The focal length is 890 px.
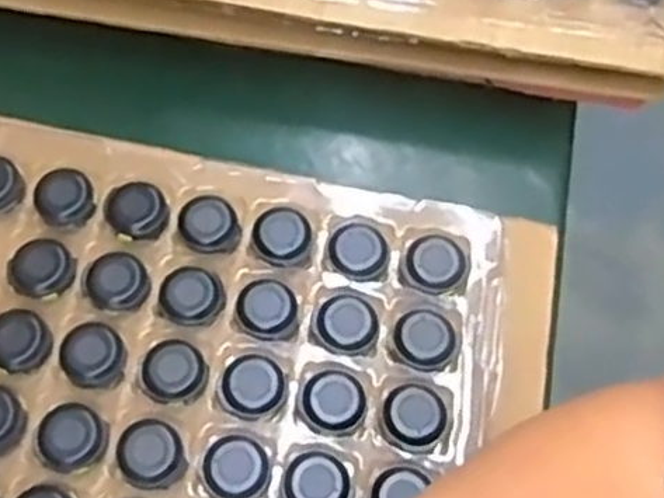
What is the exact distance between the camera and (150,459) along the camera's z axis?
0.37m

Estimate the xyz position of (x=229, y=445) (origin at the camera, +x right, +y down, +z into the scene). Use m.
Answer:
(-0.045, 0.085, 0.382)

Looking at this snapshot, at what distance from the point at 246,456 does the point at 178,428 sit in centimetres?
3.2

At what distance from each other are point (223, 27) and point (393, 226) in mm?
143

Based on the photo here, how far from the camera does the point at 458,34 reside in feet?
1.45

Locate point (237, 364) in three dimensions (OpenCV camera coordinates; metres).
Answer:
(-0.043, 0.052, 0.397)

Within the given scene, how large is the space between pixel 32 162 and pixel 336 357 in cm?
18.0

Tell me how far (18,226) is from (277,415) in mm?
155

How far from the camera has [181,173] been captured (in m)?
0.44

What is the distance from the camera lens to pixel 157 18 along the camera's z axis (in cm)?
46.9

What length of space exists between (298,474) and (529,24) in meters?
0.24

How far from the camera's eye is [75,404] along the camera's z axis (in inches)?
15.17

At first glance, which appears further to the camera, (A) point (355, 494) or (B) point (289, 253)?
(B) point (289, 253)

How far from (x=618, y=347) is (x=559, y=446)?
2.959 ft

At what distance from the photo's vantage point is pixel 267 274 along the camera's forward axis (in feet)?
1.36

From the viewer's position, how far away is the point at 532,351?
418mm

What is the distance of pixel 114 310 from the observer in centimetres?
40.8

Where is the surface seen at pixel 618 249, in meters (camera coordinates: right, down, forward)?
(0.408, 0.001, 1.306)

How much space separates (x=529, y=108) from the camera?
1.590 ft
